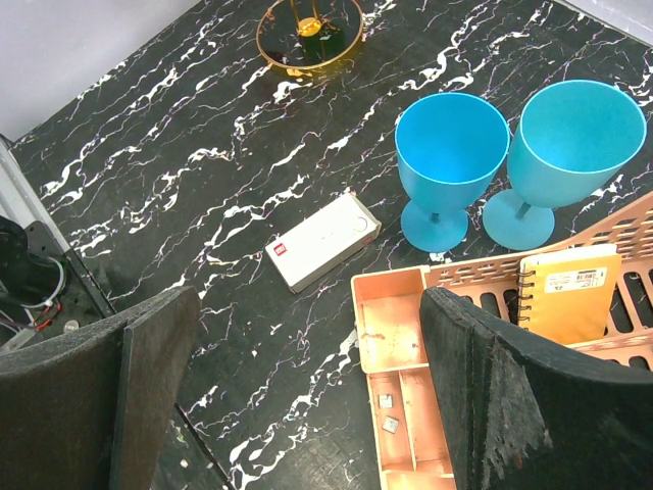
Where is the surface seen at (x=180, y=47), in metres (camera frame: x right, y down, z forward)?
(-0.232, -0.317, 0.626)

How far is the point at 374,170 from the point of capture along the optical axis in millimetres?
492

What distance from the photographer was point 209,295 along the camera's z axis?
46.9 centimetres

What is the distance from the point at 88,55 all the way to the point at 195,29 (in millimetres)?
179

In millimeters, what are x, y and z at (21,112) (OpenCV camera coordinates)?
(-488, -217, 634)

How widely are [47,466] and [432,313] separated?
108 millimetres

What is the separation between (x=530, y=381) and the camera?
0.245 feet

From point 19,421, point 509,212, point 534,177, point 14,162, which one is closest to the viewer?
point 19,421

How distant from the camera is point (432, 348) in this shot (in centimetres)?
13.9

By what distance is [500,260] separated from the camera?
0.349 meters

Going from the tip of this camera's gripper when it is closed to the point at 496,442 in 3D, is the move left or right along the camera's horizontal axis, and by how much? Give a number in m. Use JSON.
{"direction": "right", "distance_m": 0.046}

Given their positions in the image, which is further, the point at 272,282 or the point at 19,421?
the point at 272,282

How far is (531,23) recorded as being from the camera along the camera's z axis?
0.534m

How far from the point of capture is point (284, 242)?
1.441ft

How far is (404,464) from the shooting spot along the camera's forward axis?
347mm

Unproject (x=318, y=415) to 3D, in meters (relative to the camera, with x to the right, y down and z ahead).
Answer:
(-0.008, 0.169, 0.404)

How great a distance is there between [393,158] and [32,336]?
49.5 cm

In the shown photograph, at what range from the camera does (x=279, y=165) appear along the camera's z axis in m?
0.517

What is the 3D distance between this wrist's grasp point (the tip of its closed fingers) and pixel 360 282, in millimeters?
226

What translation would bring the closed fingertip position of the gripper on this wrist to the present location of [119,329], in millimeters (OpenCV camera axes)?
(-42, 3, -53)

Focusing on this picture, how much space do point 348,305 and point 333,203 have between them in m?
0.113

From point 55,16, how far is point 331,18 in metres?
0.400

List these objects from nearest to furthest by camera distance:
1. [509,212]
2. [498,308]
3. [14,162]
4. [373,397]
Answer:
[373,397] < [498,308] < [509,212] < [14,162]

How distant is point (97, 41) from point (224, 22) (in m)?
0.207

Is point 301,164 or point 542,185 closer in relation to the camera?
point 542,185

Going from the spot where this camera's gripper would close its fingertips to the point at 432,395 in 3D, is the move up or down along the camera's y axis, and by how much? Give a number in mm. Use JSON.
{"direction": "down", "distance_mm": 123}

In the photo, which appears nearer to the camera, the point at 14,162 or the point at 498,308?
the point at 498,308
